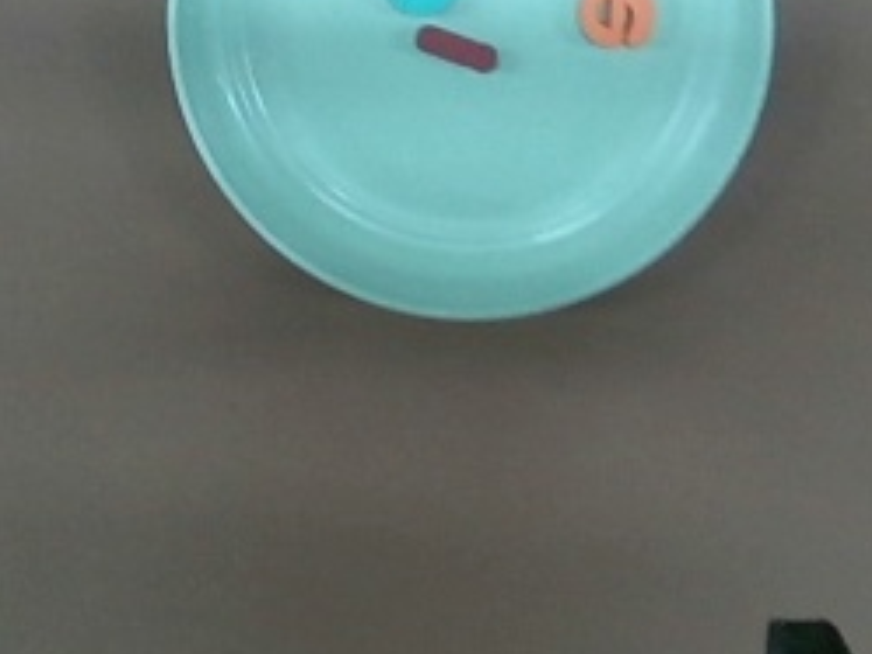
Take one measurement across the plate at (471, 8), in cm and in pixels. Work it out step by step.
Actual size ≈ 19.7 cm
Edges: (169, 20), (772, 20)
Size in pixels = 772 − 169 = 603 px
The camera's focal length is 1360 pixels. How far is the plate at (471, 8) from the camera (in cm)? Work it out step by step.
Depth = focal length × actual size ÷ size in pixels = 1360 × 19.7 ÷ 603 = 44.4 cm
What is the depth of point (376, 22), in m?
0.466
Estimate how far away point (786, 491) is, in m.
0.509
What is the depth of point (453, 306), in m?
0.468
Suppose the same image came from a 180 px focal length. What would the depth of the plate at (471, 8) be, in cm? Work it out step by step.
Depth = focal length × actual size ÷ size in pixels = 180 × 19.7 ÷ 603 = 5.9 cm
